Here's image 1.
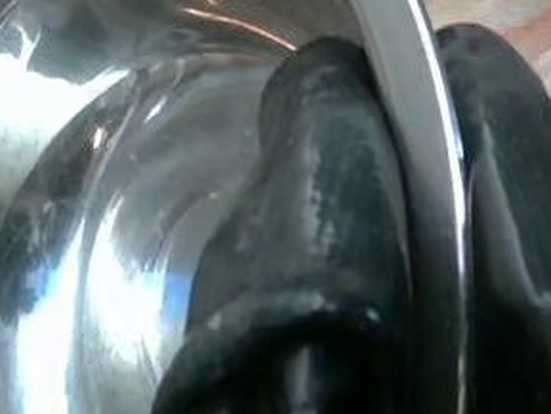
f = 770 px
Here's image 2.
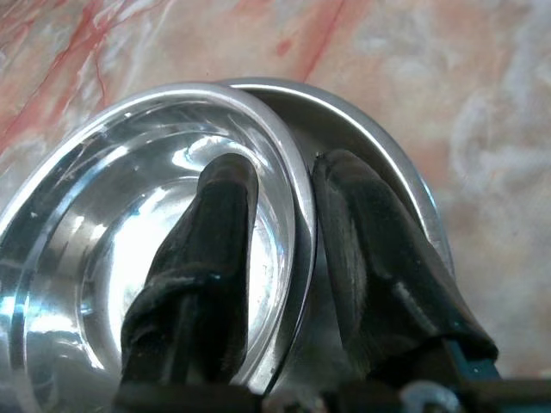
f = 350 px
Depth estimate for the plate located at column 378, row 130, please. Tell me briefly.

Estimated at 128 millimetres.

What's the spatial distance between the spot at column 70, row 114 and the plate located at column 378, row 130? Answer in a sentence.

It comes to 242 millimetres.

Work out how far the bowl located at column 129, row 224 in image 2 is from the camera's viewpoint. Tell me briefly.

Around 169 millimetres.

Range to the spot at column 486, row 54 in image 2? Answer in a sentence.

The camera is 160 millimetres from the spot at column 486, row 54 in image 2.

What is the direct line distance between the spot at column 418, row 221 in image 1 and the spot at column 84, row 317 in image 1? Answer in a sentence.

The distance is about 104 millimetres.

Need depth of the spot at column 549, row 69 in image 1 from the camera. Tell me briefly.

Roughly 432 millimetres from the viewpoint.

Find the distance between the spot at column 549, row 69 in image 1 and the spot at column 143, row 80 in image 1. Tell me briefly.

About 345 millimetres apart.

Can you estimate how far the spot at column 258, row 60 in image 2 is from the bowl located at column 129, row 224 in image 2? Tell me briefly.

About 125 millimetres.

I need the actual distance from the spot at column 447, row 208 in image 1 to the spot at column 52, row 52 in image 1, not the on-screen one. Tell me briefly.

Around 107 millimetres.

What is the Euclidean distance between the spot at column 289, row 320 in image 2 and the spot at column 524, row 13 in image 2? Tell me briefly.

approx 182 millimetres

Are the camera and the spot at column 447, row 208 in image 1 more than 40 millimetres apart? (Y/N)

Y

